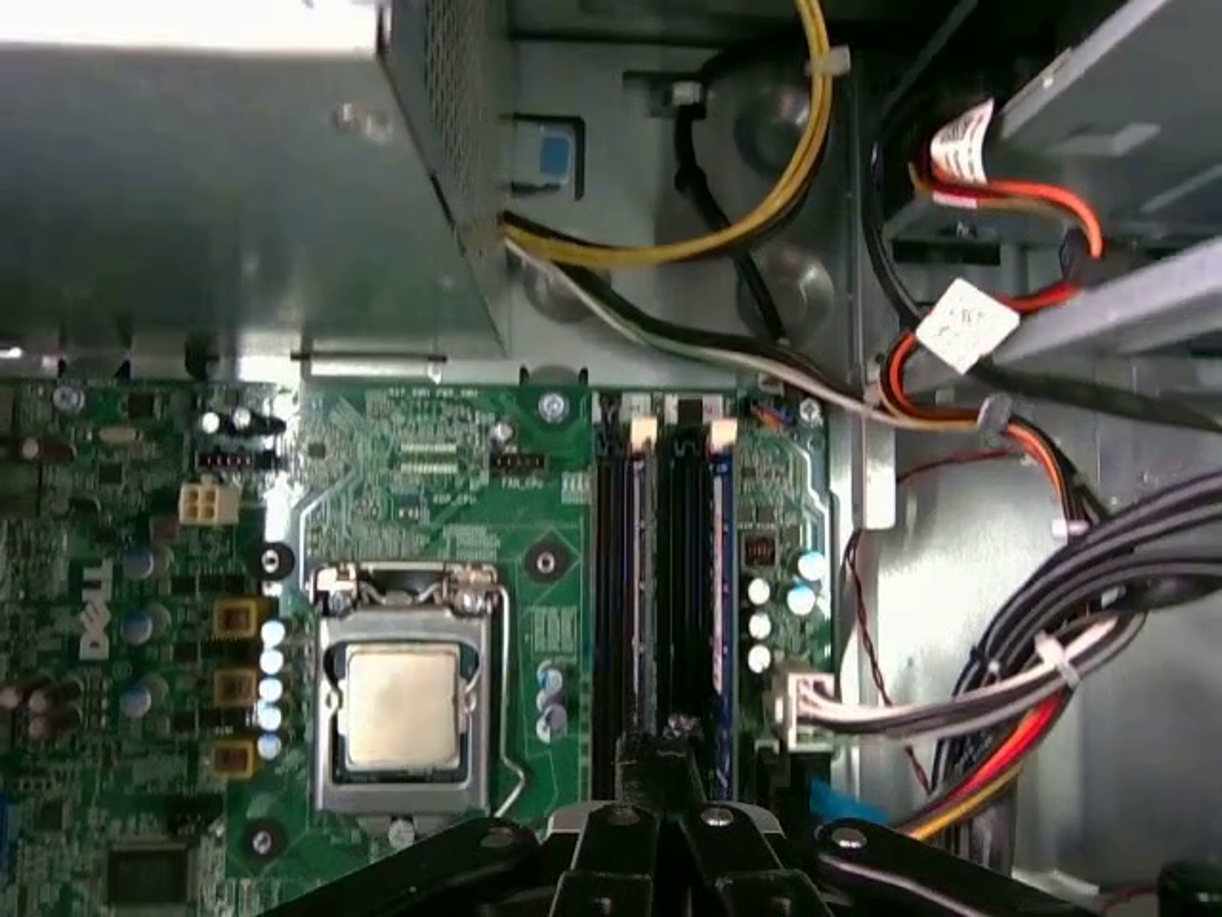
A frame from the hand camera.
Q1. In this image, is the processor socket @ column 403, row 703 narrower than 7.3 cm?
A1. yes

Q2. Find the depth of the green motherboard @ column 438, row 478.
A2. around 21.0 cm

Q3. farther from camera: the processor socket @ column 403, row 703 or the white tag @ column 965, row 325?
A3. the processor socket

